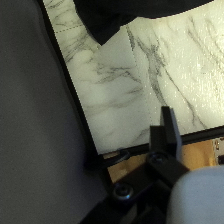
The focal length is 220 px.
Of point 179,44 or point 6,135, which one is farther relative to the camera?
point 179,44

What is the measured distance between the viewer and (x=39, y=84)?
45.8 centimetres

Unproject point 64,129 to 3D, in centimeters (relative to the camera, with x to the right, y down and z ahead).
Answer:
(-10.1, 3.8, 51.2)

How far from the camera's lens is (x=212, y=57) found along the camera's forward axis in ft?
1.592

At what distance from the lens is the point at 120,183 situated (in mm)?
98

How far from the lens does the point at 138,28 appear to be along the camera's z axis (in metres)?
0.491

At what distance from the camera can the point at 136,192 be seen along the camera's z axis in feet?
0.311

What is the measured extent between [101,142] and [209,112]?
279mm

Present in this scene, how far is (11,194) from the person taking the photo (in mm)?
343

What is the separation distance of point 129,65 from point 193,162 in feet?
0.976

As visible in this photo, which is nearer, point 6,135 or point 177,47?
point 6,135

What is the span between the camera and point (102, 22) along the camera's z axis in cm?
48.1

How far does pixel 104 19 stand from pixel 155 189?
44.0cm

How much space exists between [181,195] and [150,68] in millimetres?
464

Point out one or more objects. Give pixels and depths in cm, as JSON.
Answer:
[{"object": "shirt", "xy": [108, 17], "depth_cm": 47.5}]

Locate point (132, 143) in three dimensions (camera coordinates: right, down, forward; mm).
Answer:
(53, 81, 576)

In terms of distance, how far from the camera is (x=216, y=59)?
0.485m

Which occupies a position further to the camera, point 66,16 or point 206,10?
point 66,16
